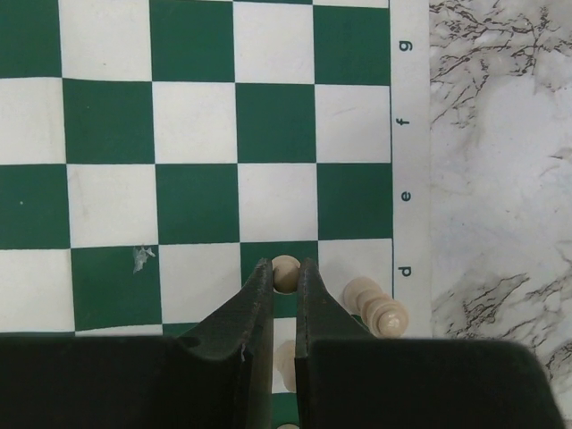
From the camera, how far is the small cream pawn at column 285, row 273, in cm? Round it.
14 cm.
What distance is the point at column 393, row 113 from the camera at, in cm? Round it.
19 cm.
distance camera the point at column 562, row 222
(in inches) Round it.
8 in.
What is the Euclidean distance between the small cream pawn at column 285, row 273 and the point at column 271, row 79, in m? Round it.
0.09 m.
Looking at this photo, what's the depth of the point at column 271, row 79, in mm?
181 mm.
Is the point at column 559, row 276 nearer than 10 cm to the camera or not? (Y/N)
N.
